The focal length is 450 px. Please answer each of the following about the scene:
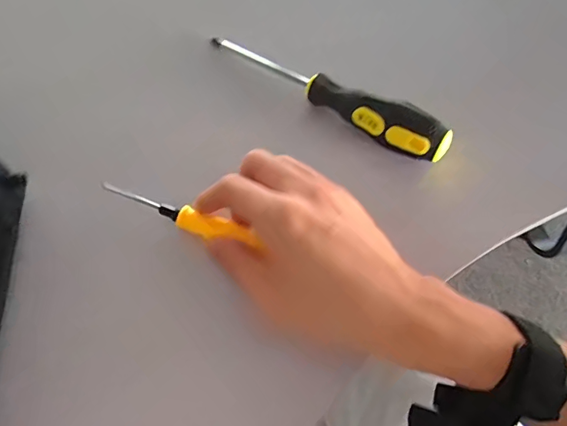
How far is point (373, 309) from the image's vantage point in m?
0.233

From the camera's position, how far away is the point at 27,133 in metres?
0.311

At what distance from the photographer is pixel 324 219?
236mm

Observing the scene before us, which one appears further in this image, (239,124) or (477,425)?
(239,124)

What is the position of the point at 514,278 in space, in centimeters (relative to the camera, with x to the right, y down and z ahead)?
(56.6, 15.9, 111.1)

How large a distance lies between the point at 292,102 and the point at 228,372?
26.4 cm

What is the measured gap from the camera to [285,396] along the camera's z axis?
1.444 ft

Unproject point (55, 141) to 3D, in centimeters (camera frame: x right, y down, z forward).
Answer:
(-15.9, -5.0, 31.6)

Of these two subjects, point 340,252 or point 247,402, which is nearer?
point 340,252

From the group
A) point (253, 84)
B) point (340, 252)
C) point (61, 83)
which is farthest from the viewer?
point (253, 84)

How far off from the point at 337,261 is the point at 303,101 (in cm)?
15.6

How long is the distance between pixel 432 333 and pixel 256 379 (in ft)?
0.843

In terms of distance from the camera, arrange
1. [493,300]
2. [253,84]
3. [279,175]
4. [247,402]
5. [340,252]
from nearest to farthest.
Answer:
[340,252] → [279,175] → [253,84] → [247,402] → [493,300]

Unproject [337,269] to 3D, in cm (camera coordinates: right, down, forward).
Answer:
(2.7, 2.9, 23.1)

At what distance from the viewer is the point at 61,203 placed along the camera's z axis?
319 mm

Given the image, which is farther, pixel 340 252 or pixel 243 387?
pixel 243 387

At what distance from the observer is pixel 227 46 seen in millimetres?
369

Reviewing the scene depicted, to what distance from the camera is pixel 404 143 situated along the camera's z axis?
0.310 m

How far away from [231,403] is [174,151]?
251 mm

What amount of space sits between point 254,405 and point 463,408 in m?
0.239

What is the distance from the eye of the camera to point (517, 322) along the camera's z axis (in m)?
0.251

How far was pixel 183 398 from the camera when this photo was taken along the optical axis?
0.427 metres

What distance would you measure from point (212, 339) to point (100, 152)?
0.701ft
